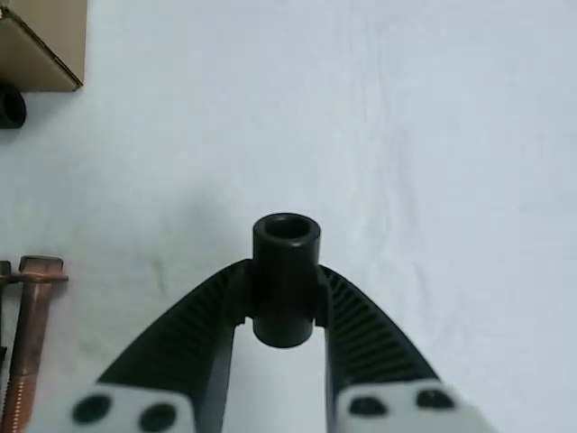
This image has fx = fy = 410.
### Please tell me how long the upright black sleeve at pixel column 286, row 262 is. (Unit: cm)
Looks like 4.4cm.

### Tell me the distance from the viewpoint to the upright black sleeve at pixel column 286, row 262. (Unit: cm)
11.7cm from the camera.

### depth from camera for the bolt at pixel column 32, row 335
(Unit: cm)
It's about 16.1cm away.

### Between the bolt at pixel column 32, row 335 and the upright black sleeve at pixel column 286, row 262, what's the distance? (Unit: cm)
~11.6cm

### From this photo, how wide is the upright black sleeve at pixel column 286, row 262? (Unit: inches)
About 0.9in across.

